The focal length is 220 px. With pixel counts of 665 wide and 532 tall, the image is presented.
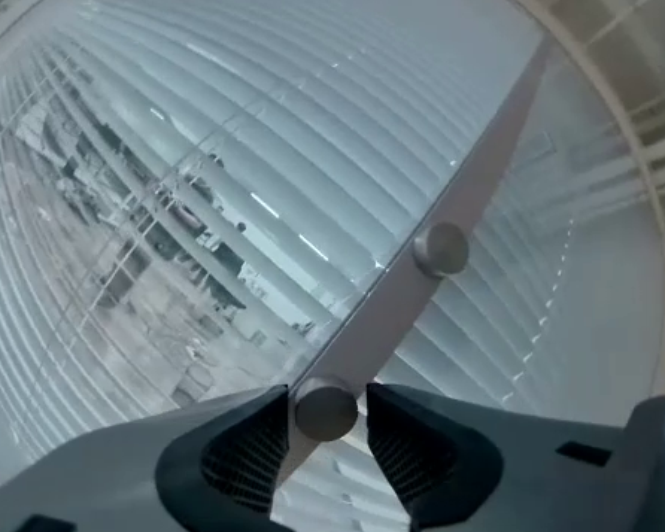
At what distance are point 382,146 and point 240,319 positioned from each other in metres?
0.162

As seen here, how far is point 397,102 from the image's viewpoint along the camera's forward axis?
0.174 meters

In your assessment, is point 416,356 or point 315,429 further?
point 416,356

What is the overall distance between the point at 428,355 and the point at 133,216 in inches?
9.06

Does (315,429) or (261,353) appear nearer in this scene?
(315,429)

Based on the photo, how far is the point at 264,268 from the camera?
13.6 centimetres

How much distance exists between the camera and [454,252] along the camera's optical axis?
0.104 meters

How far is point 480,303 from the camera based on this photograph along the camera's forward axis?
0.537ft

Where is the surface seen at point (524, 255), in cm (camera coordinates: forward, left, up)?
(18.2, -18.7, 1.3)

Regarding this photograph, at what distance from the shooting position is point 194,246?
130 mm

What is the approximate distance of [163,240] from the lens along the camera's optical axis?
0.126 metres

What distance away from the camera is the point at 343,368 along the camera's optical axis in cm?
9.9

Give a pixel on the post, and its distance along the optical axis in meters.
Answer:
[327,410], 0.087 meters

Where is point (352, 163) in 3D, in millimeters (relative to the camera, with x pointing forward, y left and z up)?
(158, -15, 76)

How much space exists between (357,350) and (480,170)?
0.121 m

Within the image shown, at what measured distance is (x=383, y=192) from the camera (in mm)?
160

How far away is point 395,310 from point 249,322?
0.086 meters

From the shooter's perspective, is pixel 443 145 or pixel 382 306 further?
pixel 443 145
